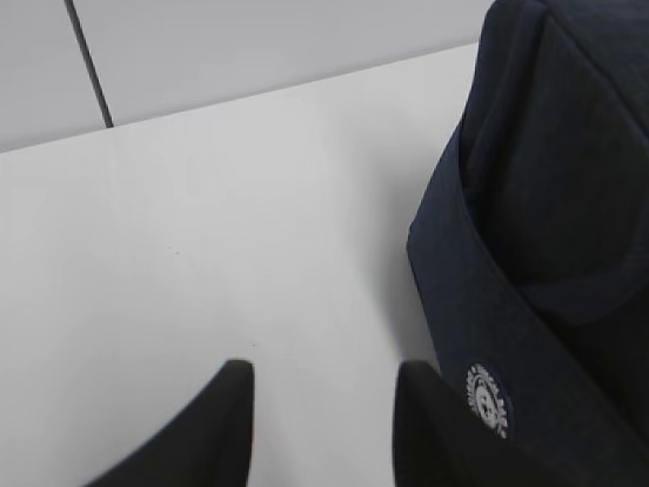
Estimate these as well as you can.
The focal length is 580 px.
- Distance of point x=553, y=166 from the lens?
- I'd say 0.220 meters.
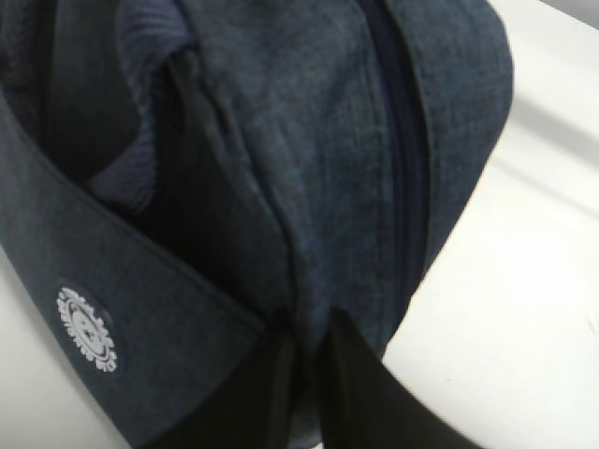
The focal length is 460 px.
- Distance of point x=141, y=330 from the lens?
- I'd say 0.140 meters.
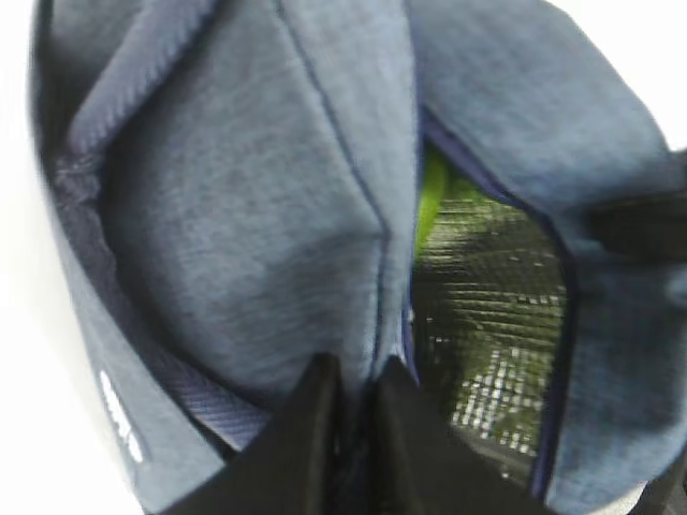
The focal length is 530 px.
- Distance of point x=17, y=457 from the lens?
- I'd say 0.232 meters.
